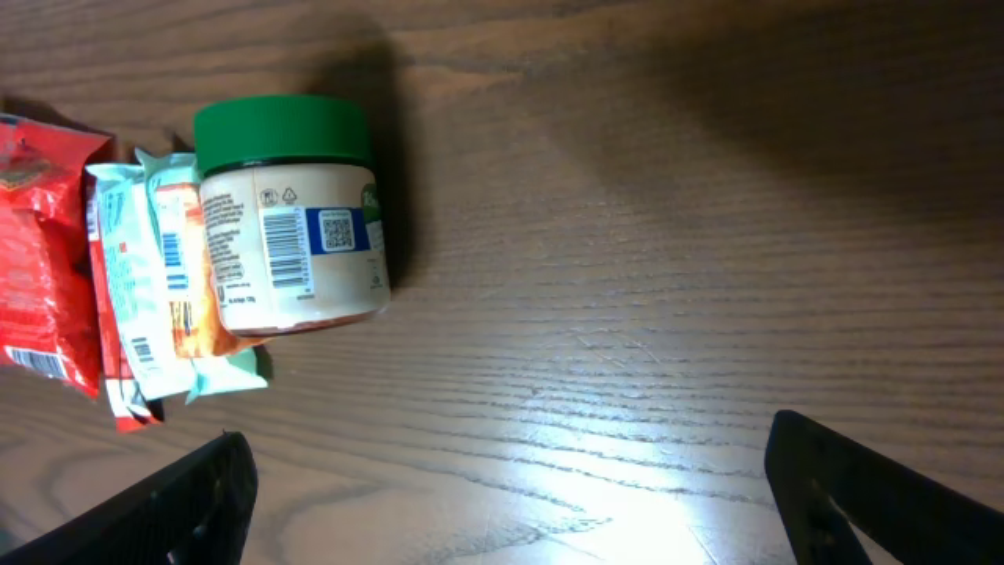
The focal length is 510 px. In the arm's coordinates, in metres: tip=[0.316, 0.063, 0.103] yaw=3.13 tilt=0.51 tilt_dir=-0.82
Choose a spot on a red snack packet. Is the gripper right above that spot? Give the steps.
Red snack packet: at (47, 291)
Where the gripper would land: (604, 350)
Offset right in the picture ≈ -0.309 m
Offset up in the picture ≈ 0.014 m
Picture right, in the arm's axes = (cos(yaw), sin(yaw)) = (cos(3.13), sin(3.13)) = (-1.000, 0.012)
Picture up, in the arm's axes = (-sin(yaw), cos(yaw)) = (-0.012, -1.000)
Move = offset right × picture right + offset up × picture up = -0.309 × (-1.000, 0.012) + 0.014 × (-0.012, -1.000) = (0.309, -0.018) m
Goal = tip + move = (0.316, 0.063) + (0.309, -0.018) = (0.625, 0.045) m
Distance to move = √(0.309² + (-0.018)²) = 0.310 m
Lined up (within 0.02 m)? 0.310 ≥ 0.02, so no
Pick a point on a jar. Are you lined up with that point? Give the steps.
Jar: at (287, 193)
Where the gripper would land: (604, 350)
Offset right in the picture ≈ -0.102 m
Offset up in the picture ≈ 0.059 m
Picture right, in the arm's axes = (cos(yaw), sin(yaw)) = (cos(3.13), sin(3.13)) = (-1.000, 0.012)
Picture up, in the arm's axes = (-sin(yaw), cos(yaw)) = (-0.012, -1.000)
Move = offset right × picture right + offset up × picture up = -0.102 × (-1.000, 0.012) + 0.059 × (-0.012, -1.000) = (0.101, -0.060) m
Goal = tip + move = (0.316, 0.063) + (0.101, -0.060) = (0.417, 0.003) m
Distance to move = √(0.101² + (-0.060)²) = 0.117 m
Lined up (within 0.02 m)? 0.117 ≥ 0.02, so no
